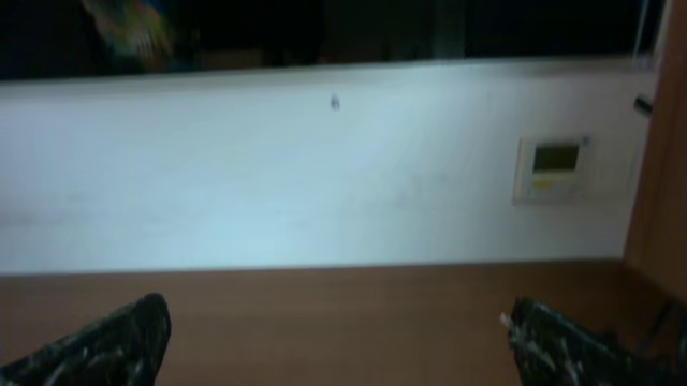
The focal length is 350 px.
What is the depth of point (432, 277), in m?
0.681
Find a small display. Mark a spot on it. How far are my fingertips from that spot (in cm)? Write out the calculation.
Where the fingertips would meet: pixel (339, 319), depth ≈ 9.5 cm
Small display: pixel (554, 156), depth ≈ 64.4 cm
Ahead = object depth − fingertip depth = 64.4 − 9.5 = 54.9 cm
Right of the fingertips ≈ 39.8 cm
Down from the fingertips ≈ -10.1 cm
Total distance = √(ahead² + right² + down²) = √(54.9² + 39.8² + (-10.1)²) = 68.6 cm
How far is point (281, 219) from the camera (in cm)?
70.1
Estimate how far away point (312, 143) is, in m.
0.649
